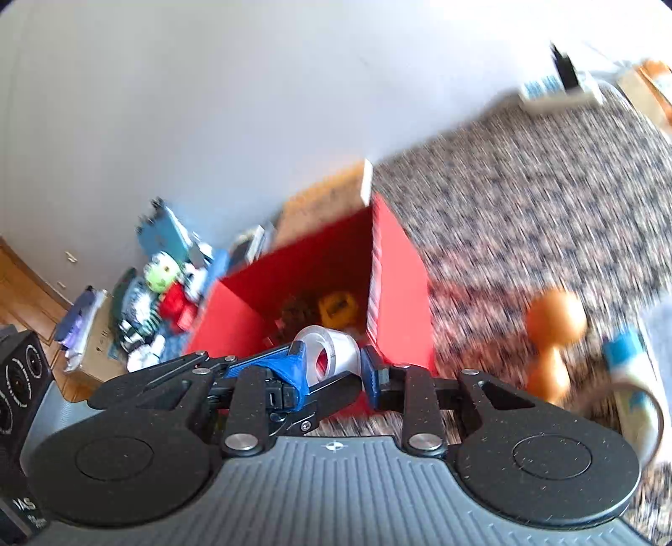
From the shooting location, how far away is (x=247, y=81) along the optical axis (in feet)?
1.91

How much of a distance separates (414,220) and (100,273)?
1582mm

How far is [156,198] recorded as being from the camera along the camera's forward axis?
34.31 inches

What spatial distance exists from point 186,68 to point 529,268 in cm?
78.6

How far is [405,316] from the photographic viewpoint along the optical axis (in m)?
0.28

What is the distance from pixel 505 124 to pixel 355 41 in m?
0.33

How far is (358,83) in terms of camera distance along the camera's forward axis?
0.56 m

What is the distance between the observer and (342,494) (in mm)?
43

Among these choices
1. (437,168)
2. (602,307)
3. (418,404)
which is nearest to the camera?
(418,404)

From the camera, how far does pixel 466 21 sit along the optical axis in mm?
409

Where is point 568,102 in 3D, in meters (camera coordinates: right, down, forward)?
(0.419, -0.308, 0.381)

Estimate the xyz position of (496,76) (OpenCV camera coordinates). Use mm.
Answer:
(326, -401, 480)

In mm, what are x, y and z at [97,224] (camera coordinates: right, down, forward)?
(-990, -206, 1013)

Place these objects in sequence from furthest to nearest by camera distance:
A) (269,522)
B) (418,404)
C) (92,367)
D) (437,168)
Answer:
(92,367), (437,168), (418,404), (269,522)

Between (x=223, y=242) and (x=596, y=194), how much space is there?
0.98 metres

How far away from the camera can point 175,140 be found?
0.71 m

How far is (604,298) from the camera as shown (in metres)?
0.22

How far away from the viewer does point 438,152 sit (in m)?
0.56

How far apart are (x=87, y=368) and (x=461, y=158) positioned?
4.319 feet

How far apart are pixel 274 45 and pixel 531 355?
2.249ft

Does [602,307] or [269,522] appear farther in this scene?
[602,307]

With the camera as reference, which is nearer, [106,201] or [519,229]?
[519,229]

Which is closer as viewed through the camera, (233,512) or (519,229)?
(233,512)
